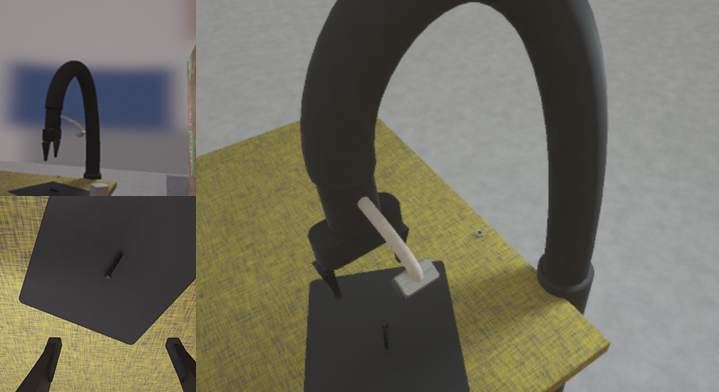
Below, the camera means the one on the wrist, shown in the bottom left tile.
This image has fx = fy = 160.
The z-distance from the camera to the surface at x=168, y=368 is 34.5 centimeters.
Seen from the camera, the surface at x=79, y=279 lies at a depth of 23.5 centimeters.
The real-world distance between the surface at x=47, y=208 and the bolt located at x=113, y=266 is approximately 10.6 centimeters.
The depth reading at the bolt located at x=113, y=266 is 21.4 centimeters.
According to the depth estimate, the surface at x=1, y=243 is 21.2 centimeters from the camera.
